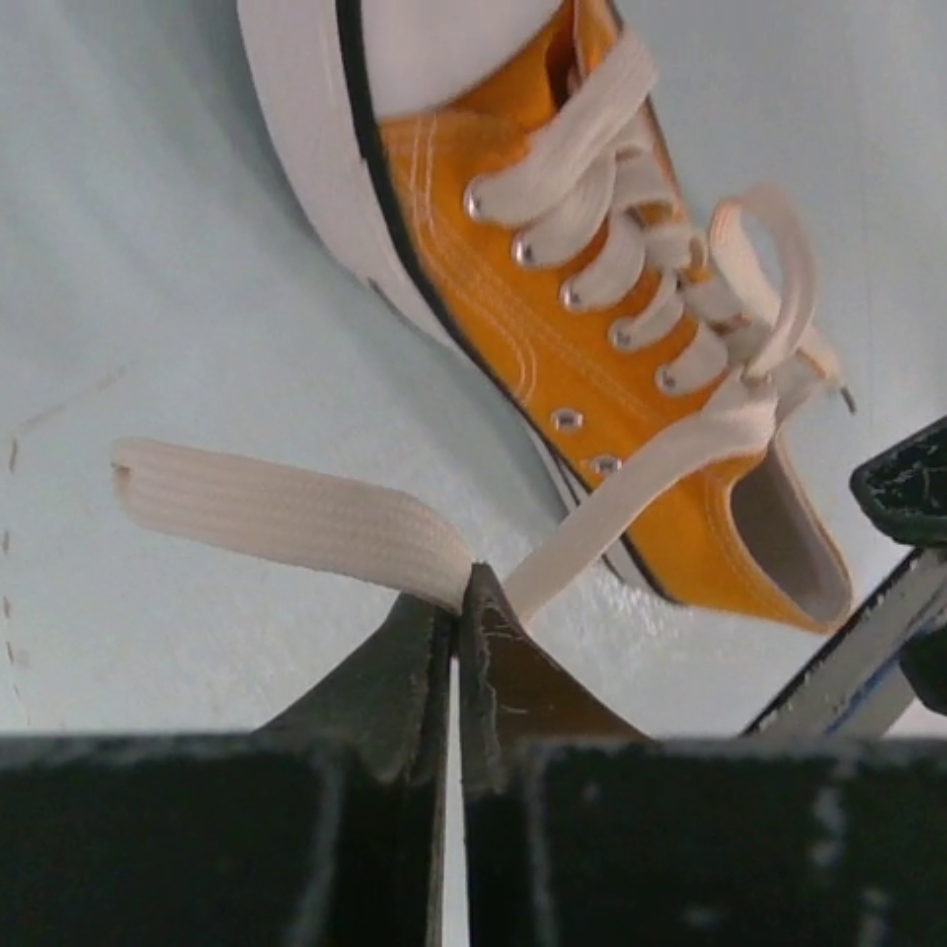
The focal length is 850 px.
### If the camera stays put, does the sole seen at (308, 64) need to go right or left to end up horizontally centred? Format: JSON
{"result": "right"}

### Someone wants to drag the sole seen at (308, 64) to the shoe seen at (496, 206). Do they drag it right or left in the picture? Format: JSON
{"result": "right"}

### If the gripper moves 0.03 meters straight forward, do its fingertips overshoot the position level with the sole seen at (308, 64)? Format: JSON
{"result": false}

